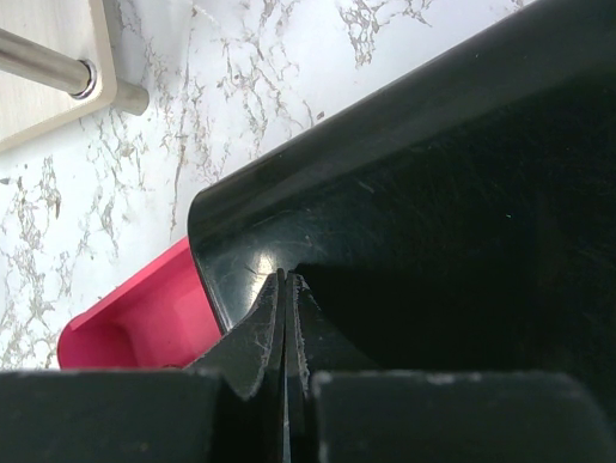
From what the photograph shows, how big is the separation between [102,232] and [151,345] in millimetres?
183

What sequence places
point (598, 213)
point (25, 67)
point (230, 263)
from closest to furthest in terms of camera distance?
point (598, 213) < point (230, 263) < point (25, 67)

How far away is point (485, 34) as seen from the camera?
0.453 ft

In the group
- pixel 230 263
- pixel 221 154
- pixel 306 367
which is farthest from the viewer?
pixel 221 154

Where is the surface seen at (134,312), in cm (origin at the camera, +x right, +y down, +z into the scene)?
(-10.3, 4.8, 27.4)

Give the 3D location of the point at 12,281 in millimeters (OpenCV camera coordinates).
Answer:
(-299, 51, 461)

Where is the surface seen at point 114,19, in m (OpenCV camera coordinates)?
(-0.177, -0.193, 0.415)

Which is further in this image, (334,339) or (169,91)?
(169,91)

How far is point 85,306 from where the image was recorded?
1.406 feet

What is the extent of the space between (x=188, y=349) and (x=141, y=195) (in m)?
0.19

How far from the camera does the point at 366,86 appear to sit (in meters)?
0.34

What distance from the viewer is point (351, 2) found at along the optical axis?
1.112 feet

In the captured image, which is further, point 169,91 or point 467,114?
point 169,91

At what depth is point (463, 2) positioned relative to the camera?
313 mm

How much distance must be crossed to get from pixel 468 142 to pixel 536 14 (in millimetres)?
39

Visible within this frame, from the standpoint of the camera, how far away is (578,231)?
0.13 meters

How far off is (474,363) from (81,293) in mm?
390

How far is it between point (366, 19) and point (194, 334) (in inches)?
9.73

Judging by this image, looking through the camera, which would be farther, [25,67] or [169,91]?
[169,91]

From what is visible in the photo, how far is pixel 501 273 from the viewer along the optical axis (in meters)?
0.13

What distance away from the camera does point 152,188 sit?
0.40 m

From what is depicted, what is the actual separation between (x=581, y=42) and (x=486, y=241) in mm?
57

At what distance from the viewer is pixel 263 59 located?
1.193 feet
